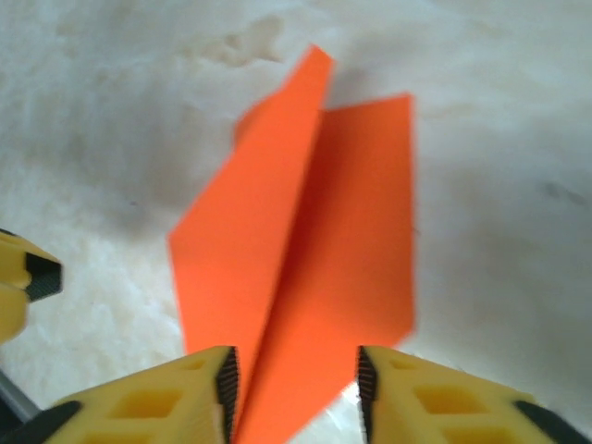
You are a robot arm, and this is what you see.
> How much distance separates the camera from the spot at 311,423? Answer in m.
0.161 m
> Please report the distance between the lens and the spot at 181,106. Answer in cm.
22.4 cm
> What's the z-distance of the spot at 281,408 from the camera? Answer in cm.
16.8 cm
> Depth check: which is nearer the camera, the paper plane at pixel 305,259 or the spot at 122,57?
the paper plane at pixel 305,259
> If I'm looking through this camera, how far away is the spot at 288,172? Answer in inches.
5.5 in
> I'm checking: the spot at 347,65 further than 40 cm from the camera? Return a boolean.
false
